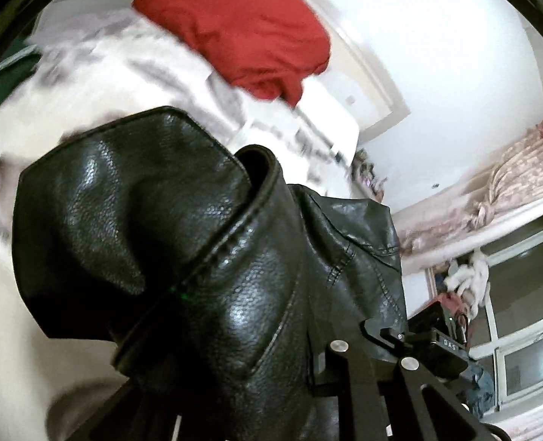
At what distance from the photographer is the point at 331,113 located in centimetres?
117.3

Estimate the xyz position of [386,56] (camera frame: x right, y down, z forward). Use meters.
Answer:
(0.667, -0.998, 1.030)

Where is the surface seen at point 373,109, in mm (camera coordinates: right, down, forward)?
(638, -720, 1277)

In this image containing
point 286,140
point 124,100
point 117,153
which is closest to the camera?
point 117,153

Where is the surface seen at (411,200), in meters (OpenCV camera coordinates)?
(1.167, -0.186, 1.715)

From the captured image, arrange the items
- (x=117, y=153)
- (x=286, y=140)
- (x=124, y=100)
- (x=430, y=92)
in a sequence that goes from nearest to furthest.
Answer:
1. (x=117, y=153)
2. (x=124, y=100)
3. (x=286, y=140)
4. (x=430, y=92)

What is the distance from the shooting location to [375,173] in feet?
5.276

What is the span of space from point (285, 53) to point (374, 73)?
0.686 metres

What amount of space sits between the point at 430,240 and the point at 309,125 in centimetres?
97.7

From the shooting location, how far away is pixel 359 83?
117.2 cm

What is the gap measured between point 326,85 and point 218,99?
89.1 cm

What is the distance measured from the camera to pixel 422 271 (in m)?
1.292

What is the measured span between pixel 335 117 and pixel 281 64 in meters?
0.518

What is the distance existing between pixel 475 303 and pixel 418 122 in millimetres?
1291

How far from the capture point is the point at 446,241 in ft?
3.800

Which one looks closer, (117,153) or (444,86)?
(117,153)

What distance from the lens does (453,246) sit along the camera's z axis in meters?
1.115

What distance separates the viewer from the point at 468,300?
109.1cm

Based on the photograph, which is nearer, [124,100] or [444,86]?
[124,100]

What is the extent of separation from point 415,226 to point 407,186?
47.2cm

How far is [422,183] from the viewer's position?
158.7 centimetres

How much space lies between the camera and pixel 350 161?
1.199 metres
